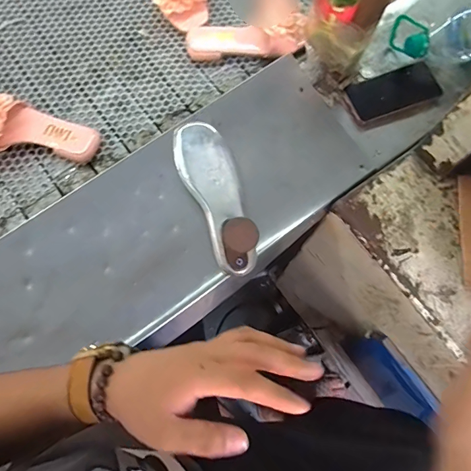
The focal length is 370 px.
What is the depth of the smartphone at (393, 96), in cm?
65.8
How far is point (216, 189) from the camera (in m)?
0.503
